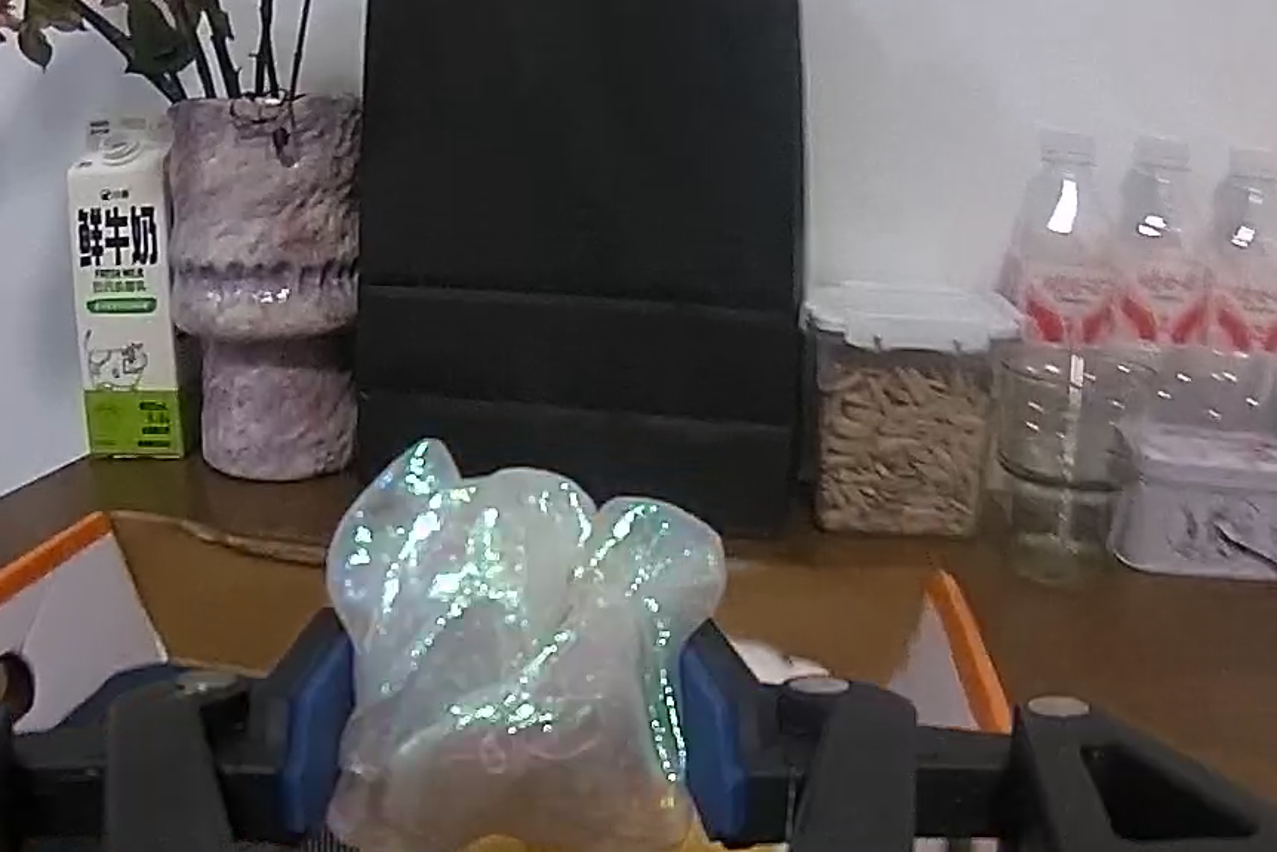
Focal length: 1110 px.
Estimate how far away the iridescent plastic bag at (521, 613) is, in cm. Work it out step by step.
True size ≈ 4.7 cm
Endpoints: (488, 838), (542, 470)
Apparent size = √((542 - 488)² + (838 - 470)²) = 372 px
Depth = focal length × true size / apparent size = 1110 × 4.7 / 372 = 14.0 cm
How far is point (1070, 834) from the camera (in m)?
0.067
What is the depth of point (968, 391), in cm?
55.9
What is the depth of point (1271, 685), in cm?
39.0
